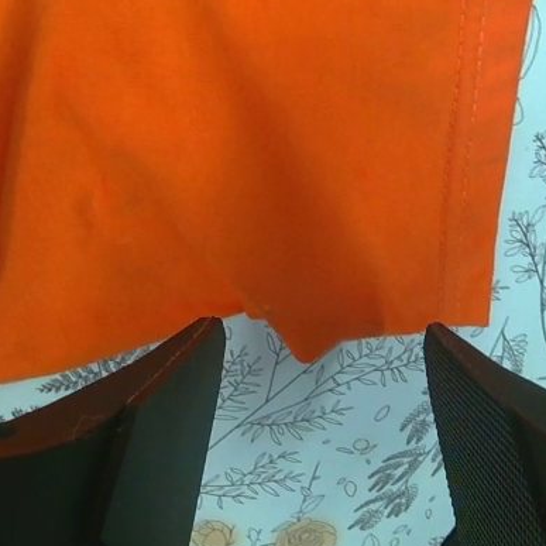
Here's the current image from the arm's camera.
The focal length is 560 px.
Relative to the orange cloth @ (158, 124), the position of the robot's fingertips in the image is lower.
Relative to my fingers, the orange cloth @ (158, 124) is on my left.
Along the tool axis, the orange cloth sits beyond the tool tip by 0.04 metres.
